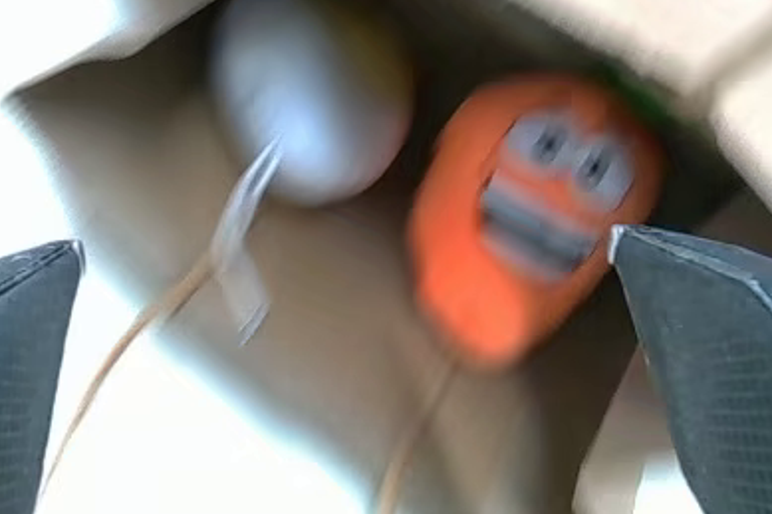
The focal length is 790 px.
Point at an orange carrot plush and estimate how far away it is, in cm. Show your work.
Location: (544, 161)
Edge pixels: (435, 320), (606, 91)
Apparent span = √((606 - 435)² + (320 - 91)²) = 286 px
Actual span ≈ 7.3 cm
Distance = focal length · actual span / apparent span = 790 · 7.3 / 286 = 20.2 cm
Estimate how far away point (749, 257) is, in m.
0.080
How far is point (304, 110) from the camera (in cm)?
20.9
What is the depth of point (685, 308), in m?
0.085
